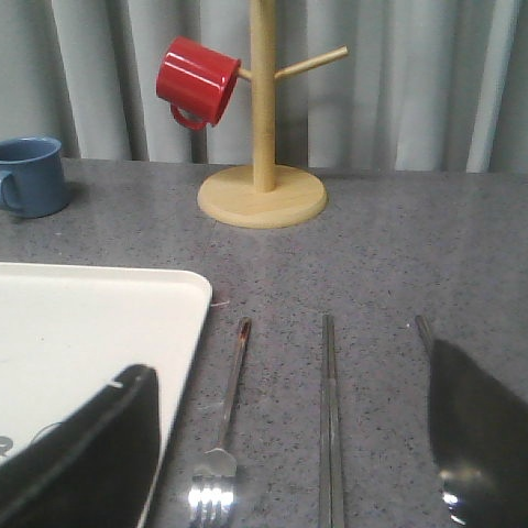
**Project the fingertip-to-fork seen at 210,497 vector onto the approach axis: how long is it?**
13.9 cm

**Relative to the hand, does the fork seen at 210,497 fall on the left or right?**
Left

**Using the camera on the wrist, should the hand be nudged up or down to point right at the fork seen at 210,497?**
Down

